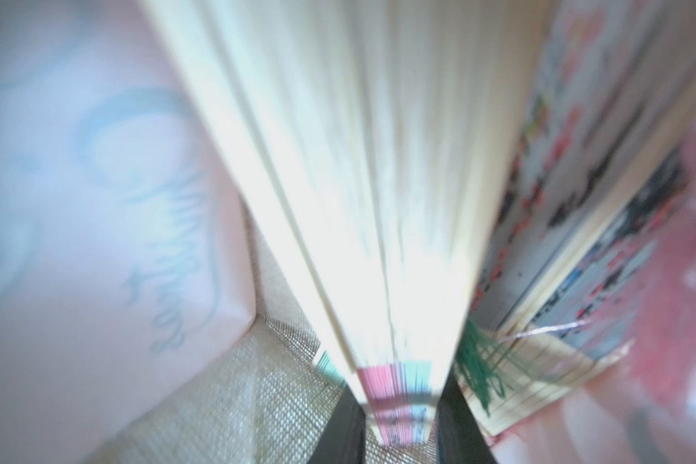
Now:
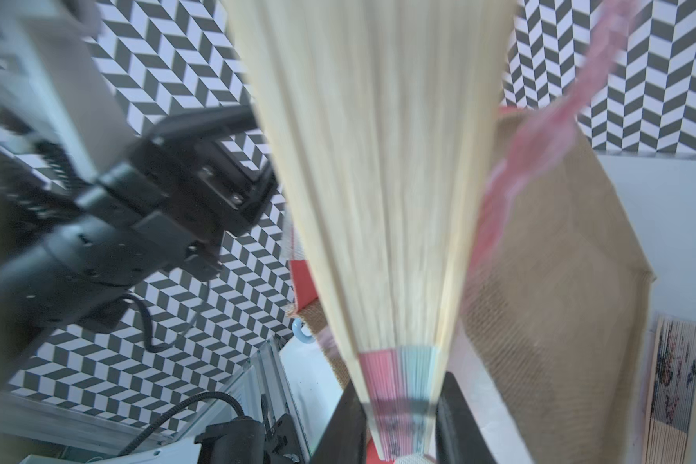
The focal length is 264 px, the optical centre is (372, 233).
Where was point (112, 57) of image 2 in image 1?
out of view
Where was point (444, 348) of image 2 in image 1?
moved
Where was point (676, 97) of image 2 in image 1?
out of view
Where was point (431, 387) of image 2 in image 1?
moved
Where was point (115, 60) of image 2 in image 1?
out of view
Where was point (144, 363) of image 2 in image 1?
out of view
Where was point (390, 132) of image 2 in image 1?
moved
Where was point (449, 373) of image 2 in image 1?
moved
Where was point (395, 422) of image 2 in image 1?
moved
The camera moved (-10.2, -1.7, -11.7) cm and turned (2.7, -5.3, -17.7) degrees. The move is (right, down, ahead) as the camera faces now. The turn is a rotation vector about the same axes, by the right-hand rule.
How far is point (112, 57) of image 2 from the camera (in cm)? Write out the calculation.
Match in image 1: out of view, so can't triangulate
Depth ~ 37.3 cm
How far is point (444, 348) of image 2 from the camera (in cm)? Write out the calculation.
Match in image 1: it moved, so can't triangulate
Depth ~ 6.6 cm
